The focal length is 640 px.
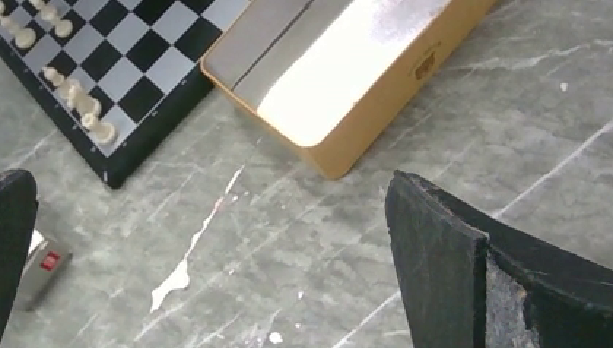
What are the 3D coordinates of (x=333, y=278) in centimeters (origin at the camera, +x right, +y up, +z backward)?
(1.5, -6.1, -38.8)

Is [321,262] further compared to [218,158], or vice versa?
[218,158]

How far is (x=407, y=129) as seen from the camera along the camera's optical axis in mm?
410

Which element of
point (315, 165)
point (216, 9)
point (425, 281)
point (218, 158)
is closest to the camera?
point (425, 281)

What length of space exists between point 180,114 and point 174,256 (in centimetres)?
10.6

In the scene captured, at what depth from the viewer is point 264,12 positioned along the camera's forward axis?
0.439 metres

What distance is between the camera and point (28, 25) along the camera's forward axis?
1.808ft

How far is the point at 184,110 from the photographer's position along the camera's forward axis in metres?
0.466

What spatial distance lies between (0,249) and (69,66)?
42.4 centimetres

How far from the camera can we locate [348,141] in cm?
38.6

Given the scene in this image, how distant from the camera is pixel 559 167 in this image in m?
0.371

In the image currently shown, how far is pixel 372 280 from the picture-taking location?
380 mm

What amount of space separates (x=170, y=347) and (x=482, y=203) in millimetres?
209

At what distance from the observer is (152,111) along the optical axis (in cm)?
46.2

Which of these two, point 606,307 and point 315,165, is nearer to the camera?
point 606,307

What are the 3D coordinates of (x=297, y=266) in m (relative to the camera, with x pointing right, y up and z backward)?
(-0.007, -0.056, -0.398)

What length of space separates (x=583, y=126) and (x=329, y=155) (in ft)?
0.471

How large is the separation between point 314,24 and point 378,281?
0.622 ft

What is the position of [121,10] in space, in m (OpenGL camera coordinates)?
(-0.157, 0.138, -0.515)

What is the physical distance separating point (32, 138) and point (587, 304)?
0.516 metres

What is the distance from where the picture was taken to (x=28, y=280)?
1.428ft

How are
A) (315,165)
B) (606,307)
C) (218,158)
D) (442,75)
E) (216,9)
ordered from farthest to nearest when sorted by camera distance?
1. (216,9)
2. (218,158)
3. (442,75)
4. (315,165)
5. (606,307)

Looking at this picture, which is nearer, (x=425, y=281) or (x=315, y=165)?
(x=425, y=281)
